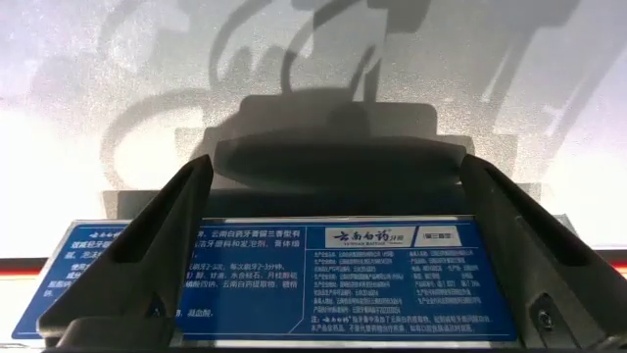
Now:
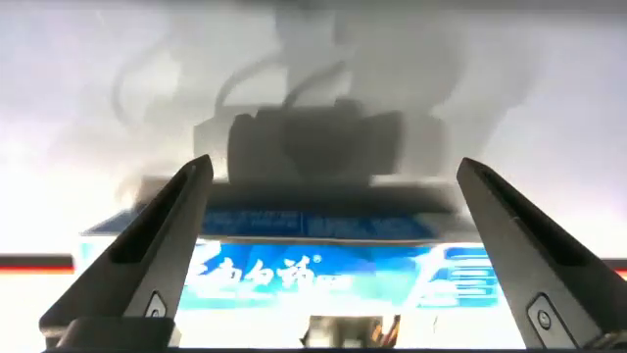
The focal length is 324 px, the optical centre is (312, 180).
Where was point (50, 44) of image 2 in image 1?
out of view
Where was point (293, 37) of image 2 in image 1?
out of view
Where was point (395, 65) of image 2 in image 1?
out of view
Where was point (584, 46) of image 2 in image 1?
out of view
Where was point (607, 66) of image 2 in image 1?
out of view
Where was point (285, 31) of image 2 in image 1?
out of view
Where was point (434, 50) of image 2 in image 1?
out of view
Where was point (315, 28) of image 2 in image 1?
out of view
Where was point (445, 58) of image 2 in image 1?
out of view
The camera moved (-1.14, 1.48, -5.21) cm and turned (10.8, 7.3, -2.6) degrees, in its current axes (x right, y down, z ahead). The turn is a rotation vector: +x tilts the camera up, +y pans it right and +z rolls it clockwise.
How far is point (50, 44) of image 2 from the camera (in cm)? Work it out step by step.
Match in image 1: out of view, so can't triangulate
Depth by eye ≈ 16.0 cm
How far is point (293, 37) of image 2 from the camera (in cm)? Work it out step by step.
Match in image 1: out of view, so can't triangulate
Depth by eye ≈ 17.0 cm
